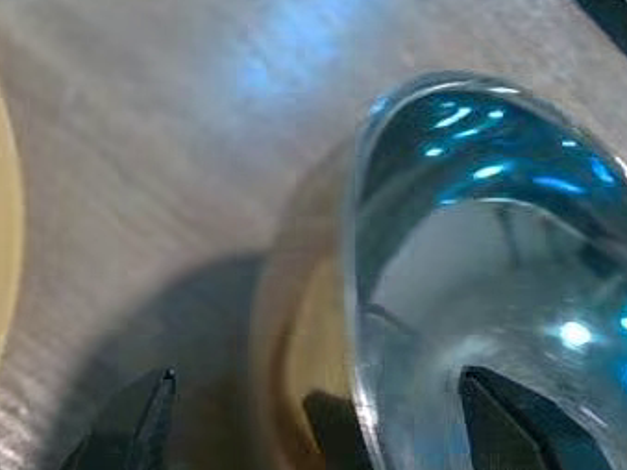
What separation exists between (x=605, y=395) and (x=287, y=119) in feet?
0.40

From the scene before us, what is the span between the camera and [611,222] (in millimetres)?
203

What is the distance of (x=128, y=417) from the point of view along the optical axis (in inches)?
3.50

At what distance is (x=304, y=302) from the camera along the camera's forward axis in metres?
0.11

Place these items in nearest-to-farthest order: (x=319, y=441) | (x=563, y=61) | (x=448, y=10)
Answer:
1. (x=319, y=441)
2. (x=448, y=10)
3. (x=563, y=61)

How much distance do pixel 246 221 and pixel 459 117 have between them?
6.1 cm

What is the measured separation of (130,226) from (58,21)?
0.06 m

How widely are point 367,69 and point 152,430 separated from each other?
0.22 meters

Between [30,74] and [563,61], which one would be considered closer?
[30,74]

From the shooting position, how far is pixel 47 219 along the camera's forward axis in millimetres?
153

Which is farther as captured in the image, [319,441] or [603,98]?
[603,98]

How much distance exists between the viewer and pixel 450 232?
0.613ft

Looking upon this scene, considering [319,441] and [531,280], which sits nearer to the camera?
[319,441]

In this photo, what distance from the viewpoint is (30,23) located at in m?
0.18

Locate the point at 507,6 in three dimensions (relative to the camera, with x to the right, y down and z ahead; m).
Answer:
(0.105, -0.124, 0.432)

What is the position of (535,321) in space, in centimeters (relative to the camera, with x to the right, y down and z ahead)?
(5.9, 2.3, 20.5)

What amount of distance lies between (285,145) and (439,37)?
0.489 ft

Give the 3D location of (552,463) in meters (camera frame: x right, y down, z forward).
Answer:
(0.026, 0.025, 0.084)

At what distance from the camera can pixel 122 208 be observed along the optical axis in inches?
6.64

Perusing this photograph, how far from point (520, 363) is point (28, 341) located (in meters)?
0.13

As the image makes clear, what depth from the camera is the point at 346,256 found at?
0.11m

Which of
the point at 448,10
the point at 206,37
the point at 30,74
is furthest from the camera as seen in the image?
the point at 448,10

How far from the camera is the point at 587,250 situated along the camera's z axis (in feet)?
0.68
